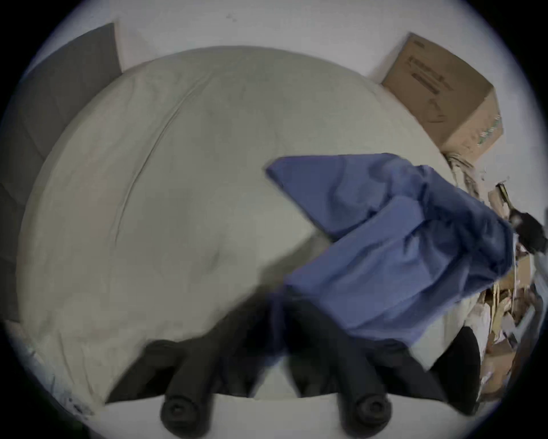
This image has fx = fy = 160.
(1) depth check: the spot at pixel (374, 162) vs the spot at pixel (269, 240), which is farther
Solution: spot at pixel (374, 162)
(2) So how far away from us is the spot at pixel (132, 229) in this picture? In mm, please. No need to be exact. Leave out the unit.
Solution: 111
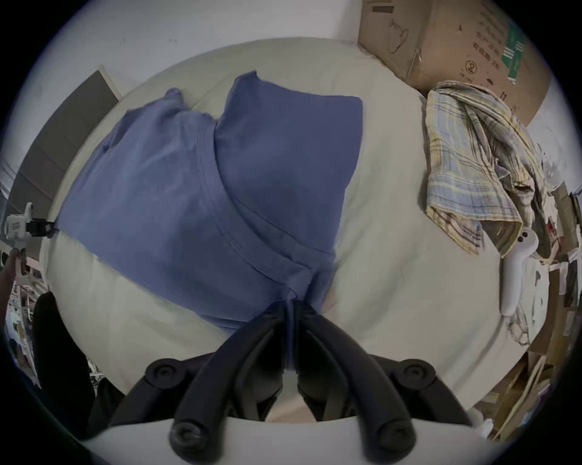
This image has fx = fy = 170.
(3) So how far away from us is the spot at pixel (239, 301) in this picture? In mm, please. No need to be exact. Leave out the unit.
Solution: 113
